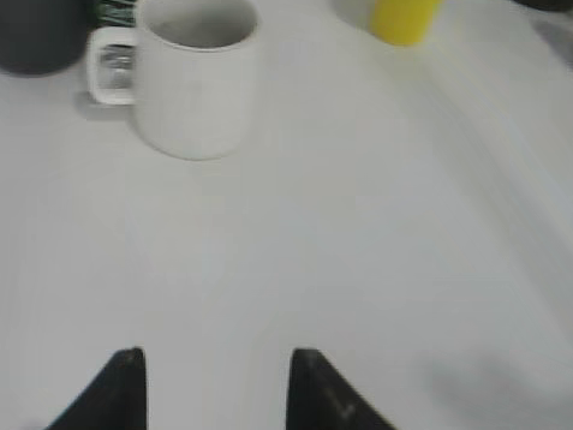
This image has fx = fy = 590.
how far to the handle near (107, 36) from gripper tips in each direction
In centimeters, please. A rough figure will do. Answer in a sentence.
Travel 6 cm left, 5 cm up and 30 cm forward.
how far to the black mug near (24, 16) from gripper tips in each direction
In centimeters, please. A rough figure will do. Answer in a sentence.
Travel 13 cm left, 6 cm up and 34 cm forward.
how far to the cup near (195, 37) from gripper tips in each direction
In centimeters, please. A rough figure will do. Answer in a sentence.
Travel 1 cm left, 5 cm up and 34 cm forward.
